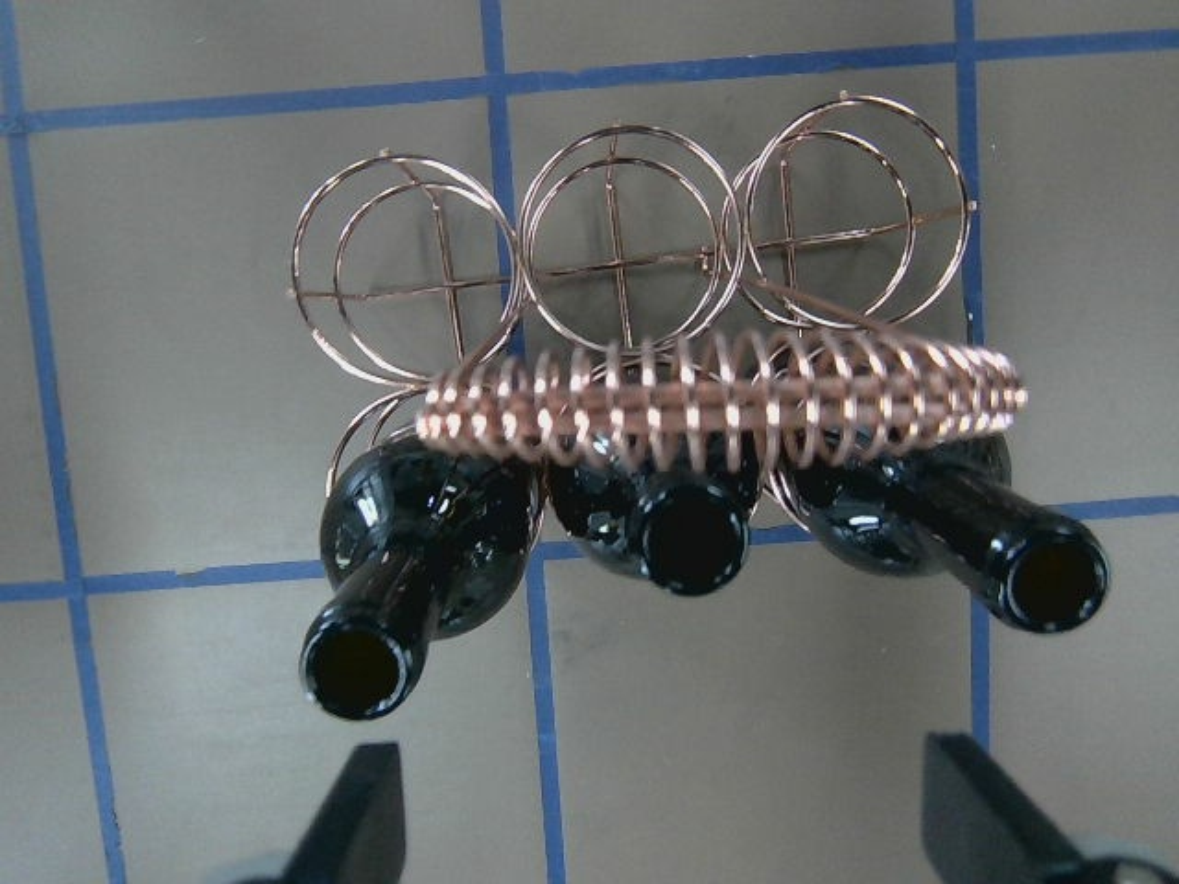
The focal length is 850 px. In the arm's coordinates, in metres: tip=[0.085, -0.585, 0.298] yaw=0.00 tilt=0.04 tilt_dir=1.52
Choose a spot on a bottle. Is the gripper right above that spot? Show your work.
Bottle: pixel (428, 533)
Going straight down, the gripper lands at: (617, 521)
Offset right in the image: about -0.060 m
Offset up in the image: about 0.028 m
Image right, in the arm's axes = (cos(yaw), sin(yaw)) = (cos(0.00), sin(0.00)) = (1.000, 0.000)
Image up, in the arm's axes = (-sin(yaw), cos(yaw)) = (0.000, 1.000)
Move = offset right * image right + offset up * image up = -0.060 * (1.000, 0.000) + 0.028 * (0.000, 1.000) = (-0.060, 0.028) m
New position = tip + move = (0.085, -0.585) + (-0.060, 0.028) = (0.025, -0.557) m
Distance to move = sqrt((-0.060)^2 + 0.028^2) = 0.066 m
Lined up (within 0.02 m)? 0.066 >= 0.02, so no
